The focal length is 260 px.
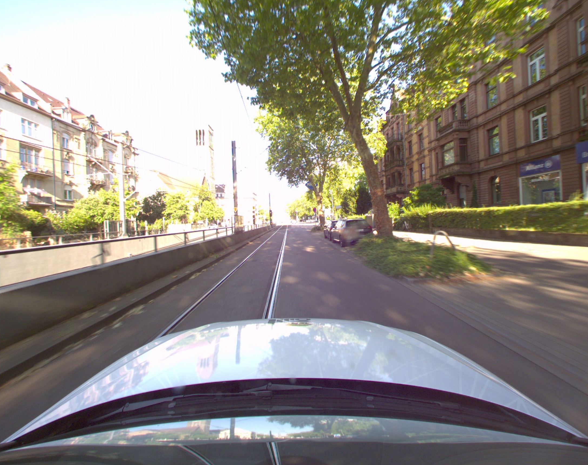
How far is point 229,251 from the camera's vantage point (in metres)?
12.4

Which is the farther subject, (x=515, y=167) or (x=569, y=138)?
(x=515, y=167)

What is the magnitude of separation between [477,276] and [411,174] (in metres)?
32.1

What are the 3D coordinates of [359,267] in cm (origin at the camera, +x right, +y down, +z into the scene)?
(197, 103, 806)

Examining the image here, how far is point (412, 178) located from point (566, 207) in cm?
2642

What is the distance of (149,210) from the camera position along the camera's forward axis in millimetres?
67520

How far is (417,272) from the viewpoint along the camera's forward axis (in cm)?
630

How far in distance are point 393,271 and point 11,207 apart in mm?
30270

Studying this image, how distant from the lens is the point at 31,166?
98.3 ft

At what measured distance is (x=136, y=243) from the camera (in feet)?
62.7

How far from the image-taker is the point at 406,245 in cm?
804

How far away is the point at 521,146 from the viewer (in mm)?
18171

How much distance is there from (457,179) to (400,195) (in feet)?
41.7

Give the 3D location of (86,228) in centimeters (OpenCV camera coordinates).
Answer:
(-2651, -53, 3234)

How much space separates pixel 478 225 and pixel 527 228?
2.40 m

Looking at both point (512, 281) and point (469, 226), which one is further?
point (469, 226)

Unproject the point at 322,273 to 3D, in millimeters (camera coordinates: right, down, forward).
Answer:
(767, 1106, 7253)

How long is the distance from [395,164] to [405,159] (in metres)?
1.34

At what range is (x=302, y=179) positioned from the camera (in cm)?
3817

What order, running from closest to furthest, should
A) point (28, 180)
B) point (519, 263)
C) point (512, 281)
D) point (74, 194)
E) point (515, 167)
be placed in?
1. point (512, 281)
2. point (519, 263)
3. point (515, 167)
4. point (28, 180)
5. point (74, 194)

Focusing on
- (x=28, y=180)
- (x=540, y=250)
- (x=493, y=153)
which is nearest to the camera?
(x=540, y=250)

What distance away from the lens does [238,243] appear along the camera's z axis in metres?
16.2

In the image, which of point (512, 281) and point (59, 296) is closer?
point (59, 296)
